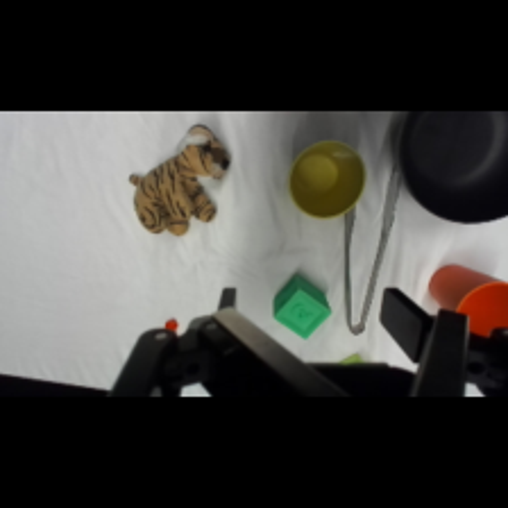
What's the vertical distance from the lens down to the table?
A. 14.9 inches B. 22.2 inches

A. 14.9 inches

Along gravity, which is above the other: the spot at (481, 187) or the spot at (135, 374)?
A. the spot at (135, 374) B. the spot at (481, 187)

A. the spot at (135, 374)

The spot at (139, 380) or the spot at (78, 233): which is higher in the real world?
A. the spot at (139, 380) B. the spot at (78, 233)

A. the spot at (139, 380)

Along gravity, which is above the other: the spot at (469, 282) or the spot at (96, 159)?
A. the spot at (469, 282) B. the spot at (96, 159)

A. the spot at (469, 282)

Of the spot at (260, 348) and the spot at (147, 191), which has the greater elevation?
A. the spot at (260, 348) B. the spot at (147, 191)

A. the spot at (260, 348)

